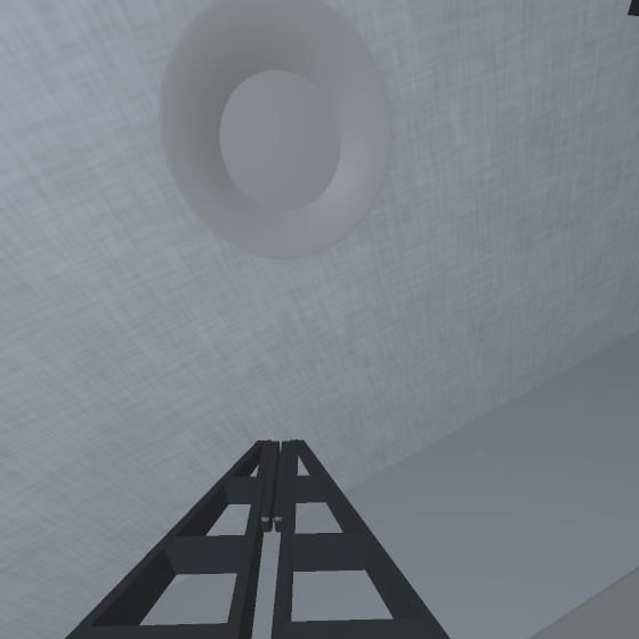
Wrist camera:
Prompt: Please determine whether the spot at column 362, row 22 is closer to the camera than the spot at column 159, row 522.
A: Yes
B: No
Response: A

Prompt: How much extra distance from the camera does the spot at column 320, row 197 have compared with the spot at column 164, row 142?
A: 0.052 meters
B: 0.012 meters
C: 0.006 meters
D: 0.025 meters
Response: A

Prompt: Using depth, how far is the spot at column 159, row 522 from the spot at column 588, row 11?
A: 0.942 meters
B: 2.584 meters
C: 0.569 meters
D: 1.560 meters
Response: C

